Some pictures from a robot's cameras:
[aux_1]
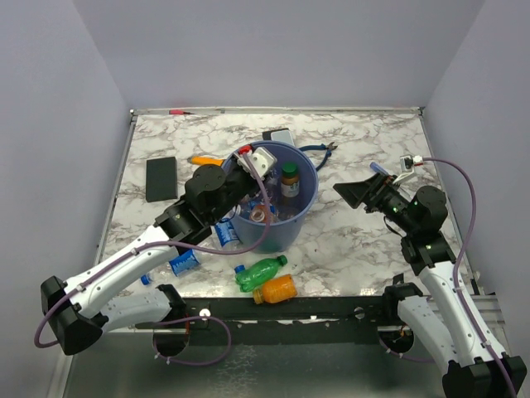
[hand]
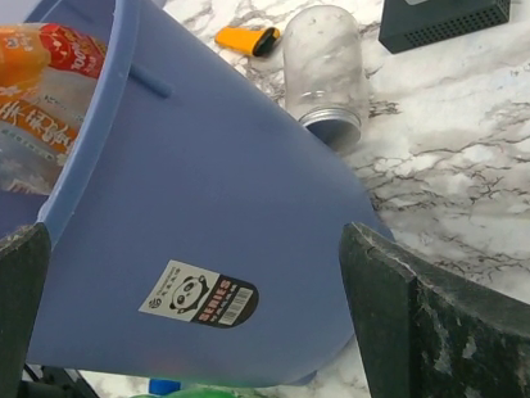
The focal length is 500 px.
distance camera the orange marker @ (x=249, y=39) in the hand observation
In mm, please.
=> 595 millimeters.
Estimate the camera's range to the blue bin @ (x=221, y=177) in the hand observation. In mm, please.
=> 241 millimeters.
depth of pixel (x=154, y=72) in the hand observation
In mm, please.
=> 209 millimeters.
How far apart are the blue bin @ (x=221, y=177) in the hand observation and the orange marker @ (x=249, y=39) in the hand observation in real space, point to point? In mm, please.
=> 398 millimeters.
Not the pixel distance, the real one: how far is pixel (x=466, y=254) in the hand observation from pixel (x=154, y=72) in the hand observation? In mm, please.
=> 254 millimeters.
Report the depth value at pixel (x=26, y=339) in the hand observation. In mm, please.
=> 127 millimeters.
